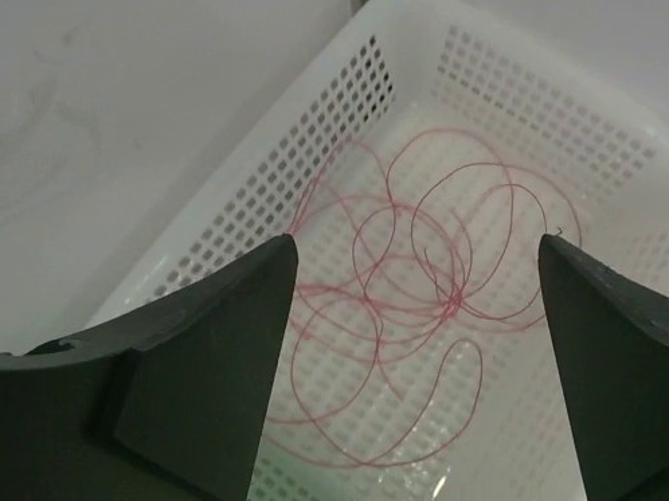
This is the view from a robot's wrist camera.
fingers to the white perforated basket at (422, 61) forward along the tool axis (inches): 10.2
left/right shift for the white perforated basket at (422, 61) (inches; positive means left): -0.6
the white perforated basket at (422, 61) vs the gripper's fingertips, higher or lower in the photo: higher
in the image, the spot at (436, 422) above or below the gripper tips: below
